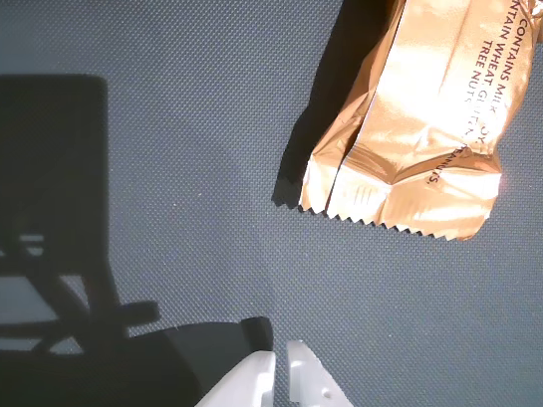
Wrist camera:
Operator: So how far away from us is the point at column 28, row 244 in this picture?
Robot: 129 mm
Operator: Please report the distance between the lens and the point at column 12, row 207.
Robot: 129 mm
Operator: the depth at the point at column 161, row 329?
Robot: 130 mm
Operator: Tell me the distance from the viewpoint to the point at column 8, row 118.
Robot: 128 mm
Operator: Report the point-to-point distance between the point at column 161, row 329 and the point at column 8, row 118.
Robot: 69 mm
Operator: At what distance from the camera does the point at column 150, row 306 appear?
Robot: 130 mm
